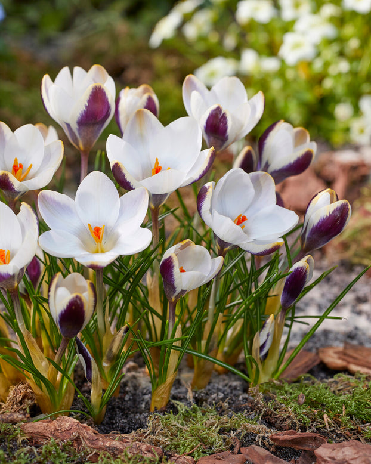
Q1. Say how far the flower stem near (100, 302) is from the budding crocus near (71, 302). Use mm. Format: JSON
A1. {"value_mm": 51}

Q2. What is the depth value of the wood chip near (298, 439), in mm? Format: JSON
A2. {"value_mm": 397}

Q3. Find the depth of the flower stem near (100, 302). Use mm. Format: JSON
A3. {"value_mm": 392}

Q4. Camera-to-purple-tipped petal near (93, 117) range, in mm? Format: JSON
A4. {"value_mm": 404}

